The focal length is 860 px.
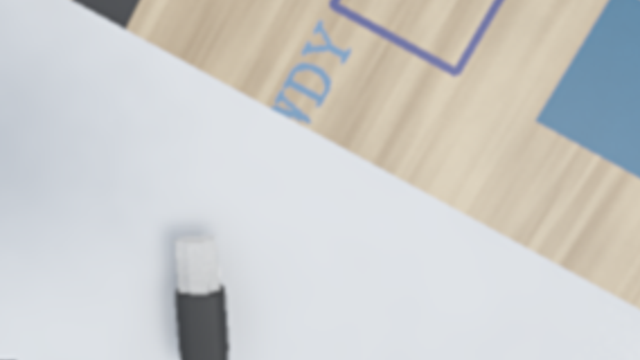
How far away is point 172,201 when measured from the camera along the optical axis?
245mm

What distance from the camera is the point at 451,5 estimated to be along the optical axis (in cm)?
24.6

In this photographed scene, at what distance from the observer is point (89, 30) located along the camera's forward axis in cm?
23.6

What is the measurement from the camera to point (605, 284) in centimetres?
26.0

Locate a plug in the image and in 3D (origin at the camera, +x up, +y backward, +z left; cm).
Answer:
(201, 307), at (-3.5, -23.5, 3.3)

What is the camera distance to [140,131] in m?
0.241

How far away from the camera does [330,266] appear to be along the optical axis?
9.92 inches

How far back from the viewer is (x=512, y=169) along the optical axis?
0.253m
